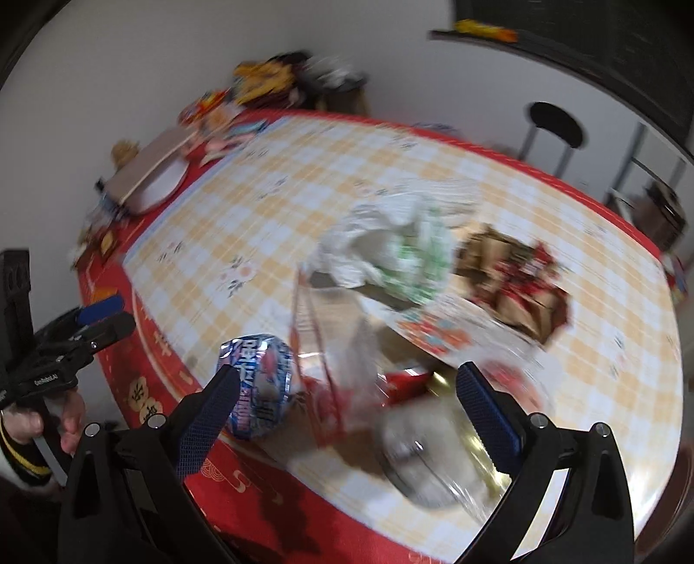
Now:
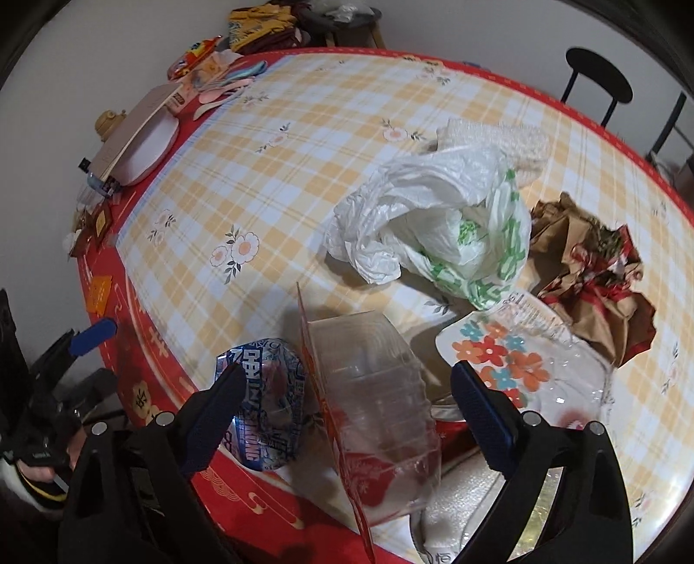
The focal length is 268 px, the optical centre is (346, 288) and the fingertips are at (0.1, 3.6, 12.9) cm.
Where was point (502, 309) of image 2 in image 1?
[437, 307]
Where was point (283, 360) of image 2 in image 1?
[275, 346]
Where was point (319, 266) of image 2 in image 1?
[304, 284]
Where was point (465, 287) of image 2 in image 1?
[406, 289]
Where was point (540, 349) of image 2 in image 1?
[467, 329]
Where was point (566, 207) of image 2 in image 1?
[487, 233]
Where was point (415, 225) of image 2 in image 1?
[369, 245]
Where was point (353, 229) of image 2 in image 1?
[328, 245]
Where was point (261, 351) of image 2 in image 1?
[258, 341]
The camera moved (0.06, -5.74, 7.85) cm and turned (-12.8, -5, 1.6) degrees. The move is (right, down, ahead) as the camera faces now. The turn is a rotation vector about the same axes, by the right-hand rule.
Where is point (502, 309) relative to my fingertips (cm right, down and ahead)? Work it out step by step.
Same point in image 1: (437, 307)
Lens distortion: significant, but it mostly cancels in the depth
Corrected for the turn = (437, 307) rotated by (12.8, 5, -1.6) degrees = (465, 243)
Disparity in y = 243 - 309 = -66 px
Pixels from centre = 243 - 288 = -45 px
Depth = (focal length · move down - pixels from centre · move ahead) / disparity = (268 · (-5.74) - (-45) · 7.85) / (-66) = (-1538.32 - (-353.25)) / (-66) = -1185.07 / (-66) = 18.0 cm
Right of the camera ≈ 12.1 cm
Down from the camera ≈ 1.6 cm
From the fingertips = (right, down, depth) - fingertips = (12.1, 1.6, 18.0) - (0.1, 3.6, 12.9) = (12.0, -2.0, 5.1) cm
Would closing now pinch that exact spot? no
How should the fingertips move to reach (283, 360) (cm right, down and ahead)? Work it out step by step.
Same point in image 1: (275, 346)
Lens distortion: small
Corrected for the turn = (275, 346) rotated by (12.8, 5, -1.6) degrees = (302, 286)
Disparity in y = 286 - 360 = -74 px
Pixels from centre = 286 - 288 = -2 px
Depth = (focal length · move down - pixels from centre · move ahead) / disparity = (268 · (-5.74) - (-2) · 7.85) / (-74) = (-1538.32 - (-15.7)) / (-74) = -1522.62 / (-74) = 20.6 cm
Right of the camera ≈ -5.0 cm
Down from the camera ≈ 5.7 cm
From the fingertips = (right, down, depth) - fingertips = (-5.0, 5.7, 20.6) - (0.1, 3.6, 12.9) = (-5.1, 2.1, 7.7) cm
Would closing now pinch that exact spot? no
